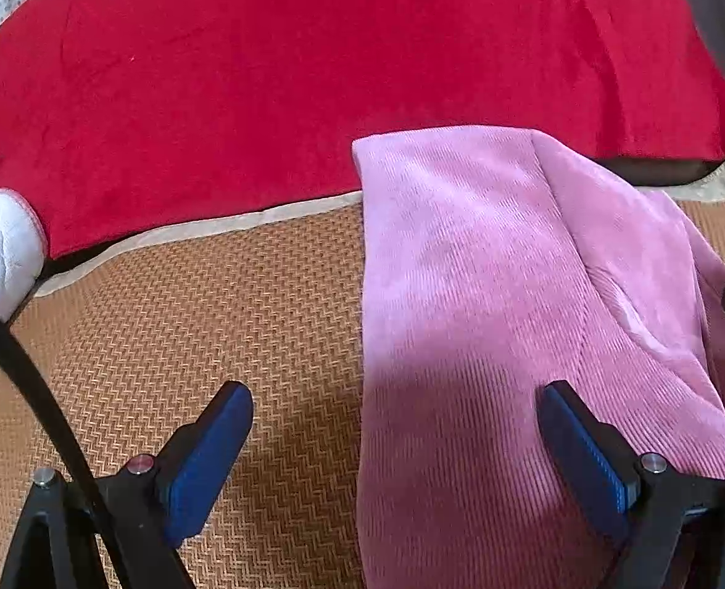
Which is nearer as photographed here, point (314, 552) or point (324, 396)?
point (314, 552)

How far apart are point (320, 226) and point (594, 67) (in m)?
0.371

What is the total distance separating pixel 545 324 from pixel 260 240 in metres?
0.249

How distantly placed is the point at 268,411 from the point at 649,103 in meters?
0.527

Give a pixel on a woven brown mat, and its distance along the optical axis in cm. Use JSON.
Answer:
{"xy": [223, 324], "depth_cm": 25.0}

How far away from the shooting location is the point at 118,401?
208mm

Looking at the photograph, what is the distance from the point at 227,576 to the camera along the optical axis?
0.129 meters

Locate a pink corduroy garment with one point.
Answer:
(494, 324)

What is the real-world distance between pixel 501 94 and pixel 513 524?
40.2 cm

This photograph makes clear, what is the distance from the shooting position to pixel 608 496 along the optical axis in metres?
0.062

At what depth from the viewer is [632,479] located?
0.195 ft

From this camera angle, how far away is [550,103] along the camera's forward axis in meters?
0.348

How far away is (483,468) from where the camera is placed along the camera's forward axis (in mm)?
111

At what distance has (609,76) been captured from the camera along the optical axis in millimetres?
321

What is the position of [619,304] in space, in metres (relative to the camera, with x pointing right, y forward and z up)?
(0.107, 0.132, -0.006)

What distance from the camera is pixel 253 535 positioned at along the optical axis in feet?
0.476

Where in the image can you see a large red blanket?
[334, 28]

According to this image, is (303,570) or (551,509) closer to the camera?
(551,509)

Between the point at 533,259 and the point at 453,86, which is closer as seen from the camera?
the point at 533,259

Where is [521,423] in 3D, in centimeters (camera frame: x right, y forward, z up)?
(5.2, 11.3, -4.4)
